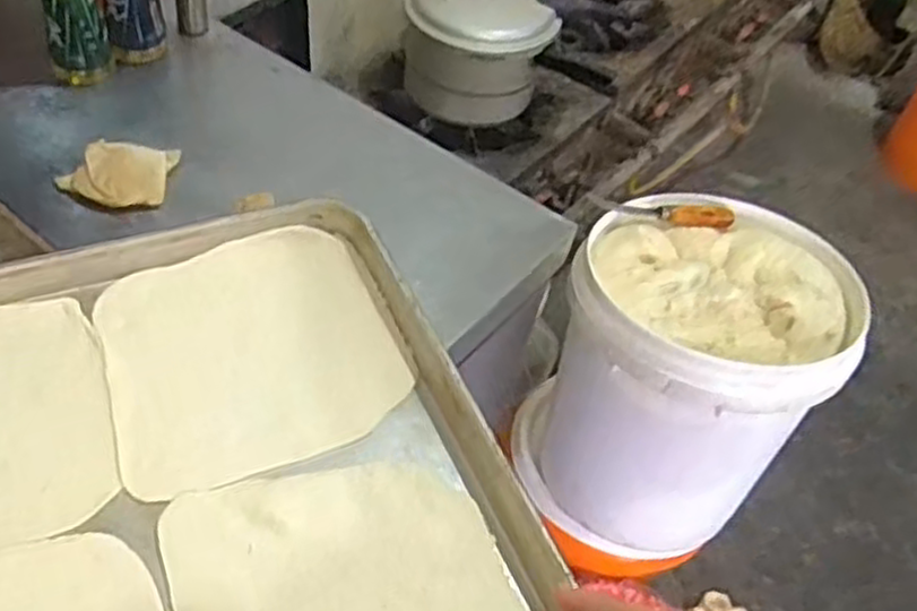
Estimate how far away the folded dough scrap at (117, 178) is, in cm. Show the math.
Edges: (54, 179), (165, 195)
Actual size ≈ 11.4 cm
Size in the image = √((165 − 54)² + (195 − 179)²) = 112 px
Focal length ≈ 830 px
Distance = focal length × actual size ÷ size in the image = 830 × 11.4 ÷ 112 = 84.5 cm
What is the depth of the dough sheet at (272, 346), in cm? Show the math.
Edges: (115, 446), (403, 354)
Actual size ≈ 20.3 cm
Size in the image = √((403 − 115)² + (446 − 354)²) = 302 px
Distance = focal length × actual size ÷ size in the image = 830 × 20.3 ÷ 302 = 55.8 cm
